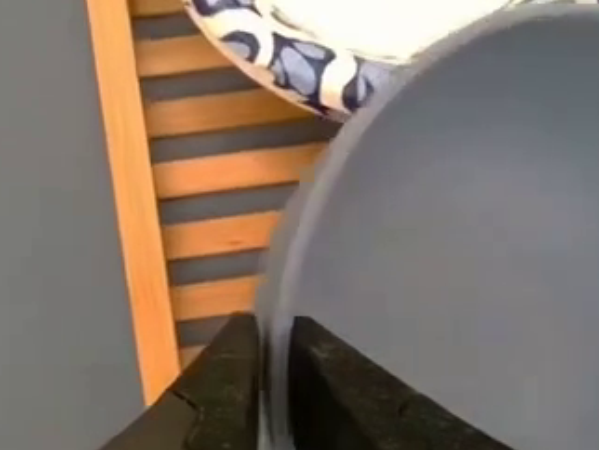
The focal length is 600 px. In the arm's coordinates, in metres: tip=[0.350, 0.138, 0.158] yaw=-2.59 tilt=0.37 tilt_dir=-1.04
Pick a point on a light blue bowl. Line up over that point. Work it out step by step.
Light blue bowl: at (545, 253)
Where the gripper would land: (231, 282)
Error right in the picture ≈ 0.068 m
Error up in the picture ≈ 0.015 m
Picture right, in the arm's axes = (cos(yaw), sin(yaw)) = (cos(-2.59), sin(-2.59)) = (-0.852, -0.524)
Picture up, in the arm's axes = (-sin(yaw), cos(yaw)) = (0.524, -0.852)
Move = error right × picture right + error up × picture up = 0.068 × (-0.852, -0.524) + 0.015 × (0.524, -0.852) = (-0.050, -0.048) m
Target = tip + move = (0.350, 0.138) + (-0.050, -0.048) = (0.300, 0.090) m
Distance to move = √((-0.050)² + (-0.048)²) = 0.069 m
Already lined up (within 0.02 m)? 0.069 ≥ 0.02, so no
